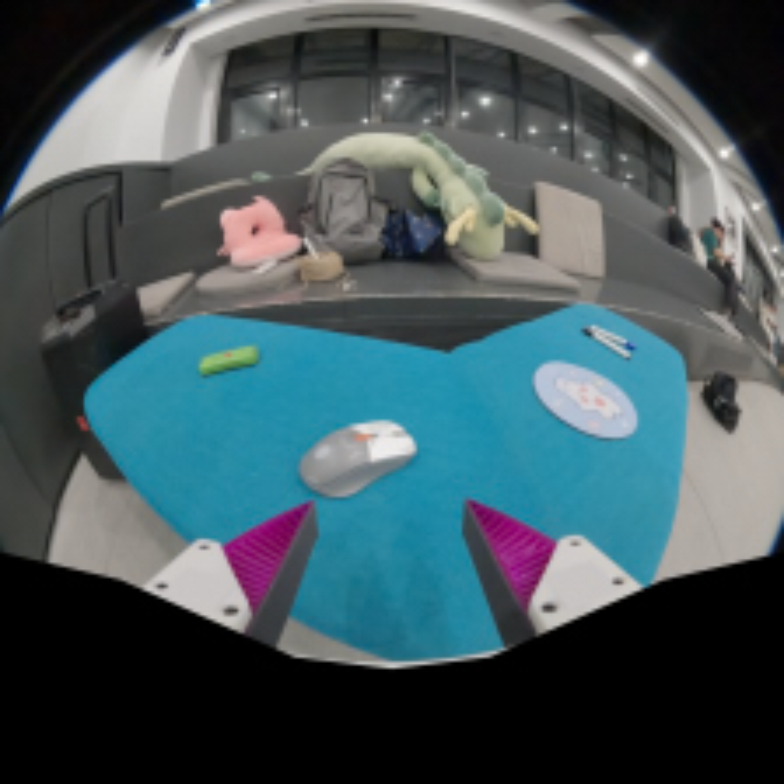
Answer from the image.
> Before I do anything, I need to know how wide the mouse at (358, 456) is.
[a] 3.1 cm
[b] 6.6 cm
b
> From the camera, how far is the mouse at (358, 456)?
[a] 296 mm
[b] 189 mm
a
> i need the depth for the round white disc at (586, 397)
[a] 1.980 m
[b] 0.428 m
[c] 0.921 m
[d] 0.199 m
b
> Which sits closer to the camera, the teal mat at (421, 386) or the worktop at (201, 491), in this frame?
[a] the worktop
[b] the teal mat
a
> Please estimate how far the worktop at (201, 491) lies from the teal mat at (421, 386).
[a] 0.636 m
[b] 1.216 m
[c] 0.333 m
c
